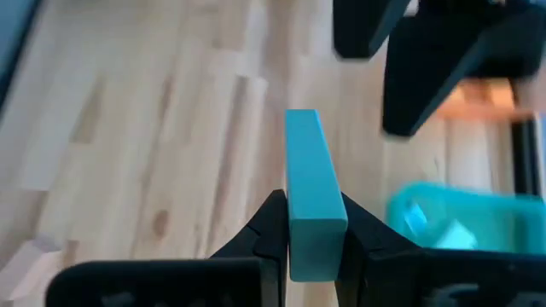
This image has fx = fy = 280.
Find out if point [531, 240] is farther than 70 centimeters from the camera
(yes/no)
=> no
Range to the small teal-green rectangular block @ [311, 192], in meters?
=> roughly 0.081 meters
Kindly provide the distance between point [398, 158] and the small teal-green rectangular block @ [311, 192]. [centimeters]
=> roughly 35.0 centimeters
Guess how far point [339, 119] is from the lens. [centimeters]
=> roughly 40.1 centimeters
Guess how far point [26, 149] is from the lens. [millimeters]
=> roughly 379 millimeters
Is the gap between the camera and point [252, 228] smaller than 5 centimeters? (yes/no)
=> no
